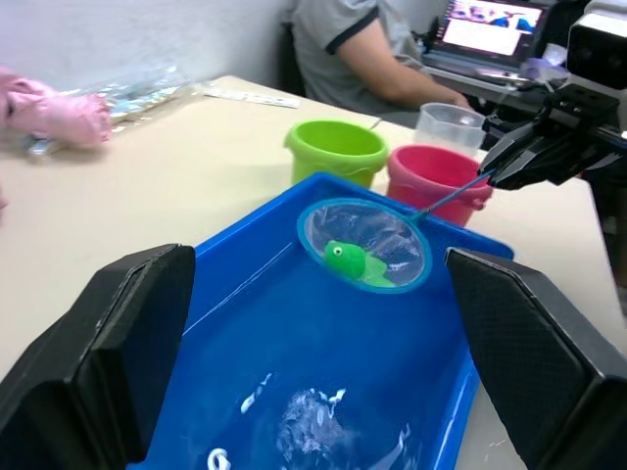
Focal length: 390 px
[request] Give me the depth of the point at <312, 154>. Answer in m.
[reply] Around 0.39 metres.
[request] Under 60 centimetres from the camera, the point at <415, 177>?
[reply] Yes.
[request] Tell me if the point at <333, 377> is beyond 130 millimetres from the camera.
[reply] Yes.
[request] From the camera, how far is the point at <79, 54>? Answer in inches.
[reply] Around 23 inches.
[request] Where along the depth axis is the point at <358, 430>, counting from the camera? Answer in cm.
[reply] Around 23 centimetres.
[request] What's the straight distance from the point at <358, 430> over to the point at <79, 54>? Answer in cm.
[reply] Around 66 centimetres.
